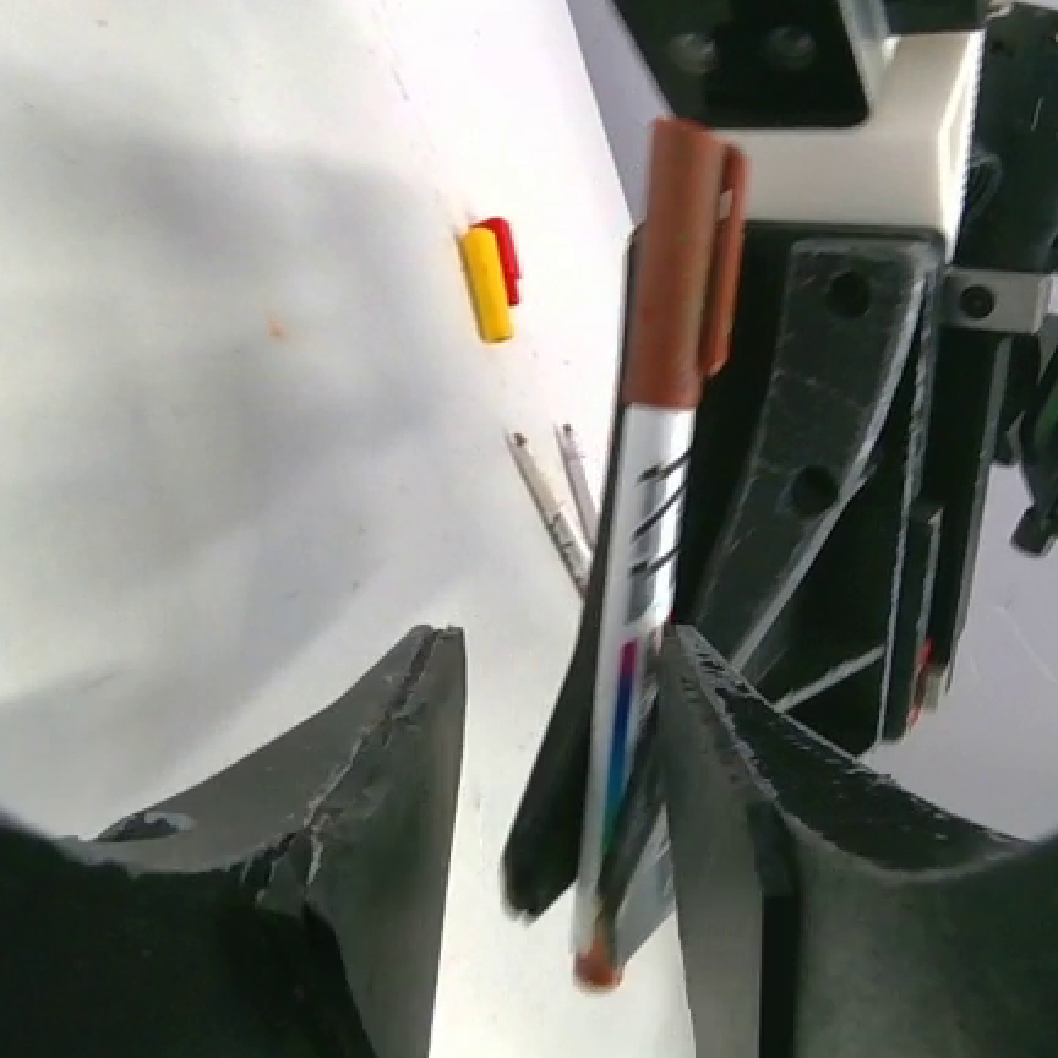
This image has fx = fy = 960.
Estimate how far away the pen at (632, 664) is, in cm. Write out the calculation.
Actual size ≈ 13.0 cm
Opposite edges: (590, 984), (705, 130)
Size in the image = sqrt((705 - 590)^2 + (984 - 130)^2) = 862 px
Distance from the camera = focal length * actual size / size in the image = 960 * 13.0 / 862 = 14.5 cm
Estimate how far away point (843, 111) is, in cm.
16.9
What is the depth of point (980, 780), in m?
0.677
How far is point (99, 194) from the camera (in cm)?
20.0
